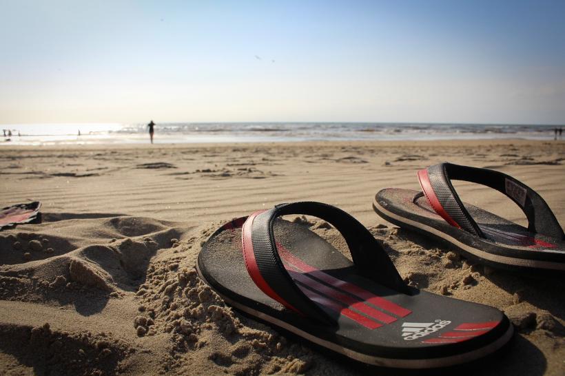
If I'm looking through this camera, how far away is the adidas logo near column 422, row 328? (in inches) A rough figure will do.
13 inches, roughly.

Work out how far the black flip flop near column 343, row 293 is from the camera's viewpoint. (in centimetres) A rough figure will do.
Its depth is about 41 centimetres.

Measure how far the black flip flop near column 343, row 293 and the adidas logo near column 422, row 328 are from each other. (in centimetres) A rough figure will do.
Close to 8 centimetres.

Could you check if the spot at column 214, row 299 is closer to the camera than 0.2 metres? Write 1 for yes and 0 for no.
0

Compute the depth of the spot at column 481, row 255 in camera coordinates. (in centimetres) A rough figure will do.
43 centimetres from the camera.

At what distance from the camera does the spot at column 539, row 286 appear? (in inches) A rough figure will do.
16 inches from the camera.

